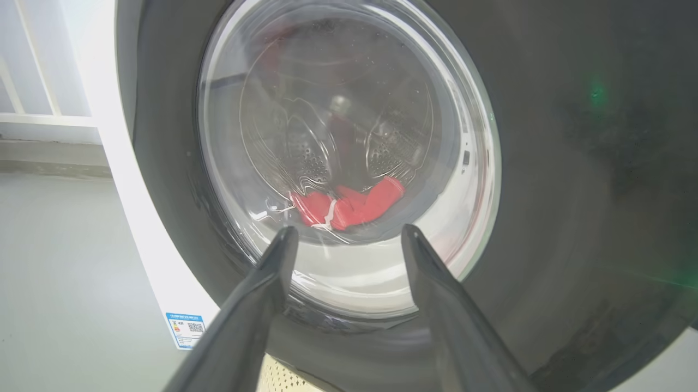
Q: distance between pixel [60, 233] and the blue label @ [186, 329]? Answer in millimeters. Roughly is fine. About 709 millimeters
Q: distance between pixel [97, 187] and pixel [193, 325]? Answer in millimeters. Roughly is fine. About 930 millimeters
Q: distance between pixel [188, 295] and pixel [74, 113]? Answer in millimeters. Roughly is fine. About 986 millimeters
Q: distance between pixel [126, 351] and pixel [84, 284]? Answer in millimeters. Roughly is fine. About 276 millimeters
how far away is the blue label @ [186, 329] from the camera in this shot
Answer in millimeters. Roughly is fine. About 469 millimeters
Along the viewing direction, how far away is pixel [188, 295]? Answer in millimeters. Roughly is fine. About 422 millimeters
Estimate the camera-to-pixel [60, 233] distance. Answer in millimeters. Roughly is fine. About 783 millimeters
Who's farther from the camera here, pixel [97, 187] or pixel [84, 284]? Pixel [97, 187]
